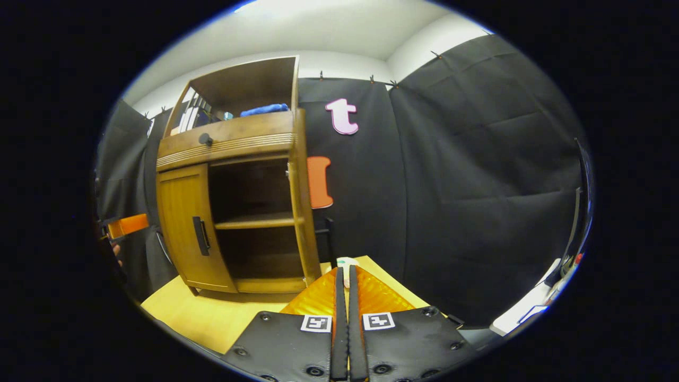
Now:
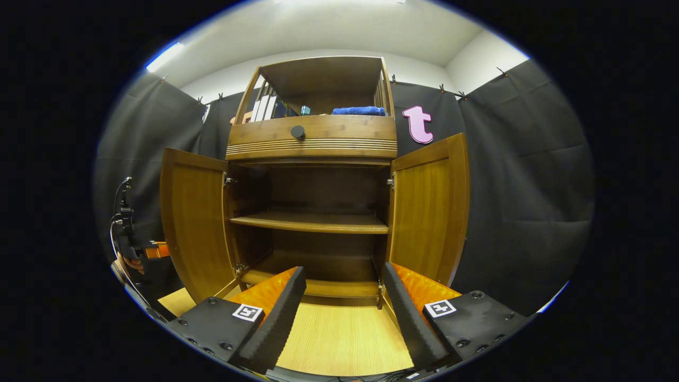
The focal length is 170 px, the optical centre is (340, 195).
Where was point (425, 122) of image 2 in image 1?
[350, 113]
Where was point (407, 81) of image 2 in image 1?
[336, 76]
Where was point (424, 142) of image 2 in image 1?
[348, 133]
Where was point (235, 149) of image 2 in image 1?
[163, 161]
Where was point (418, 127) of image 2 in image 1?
[341, 119]
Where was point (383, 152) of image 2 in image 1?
[278, 146]
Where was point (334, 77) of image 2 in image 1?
[256, 81]
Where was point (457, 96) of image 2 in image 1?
[388, 85]
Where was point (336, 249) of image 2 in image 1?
[271, 249]
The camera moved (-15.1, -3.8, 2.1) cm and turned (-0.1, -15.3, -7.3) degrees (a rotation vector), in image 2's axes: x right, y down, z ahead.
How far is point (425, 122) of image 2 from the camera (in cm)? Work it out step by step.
Match in image 1: (350, 113)
Lens distortion: too large to triangulate
Depth by eye ≈ 89.3 cm
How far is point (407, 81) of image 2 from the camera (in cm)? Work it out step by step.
Match in image 1: (336, 76)
Lens distortion: too large to triangulate
Depth by eye ≈ 97.4 cm
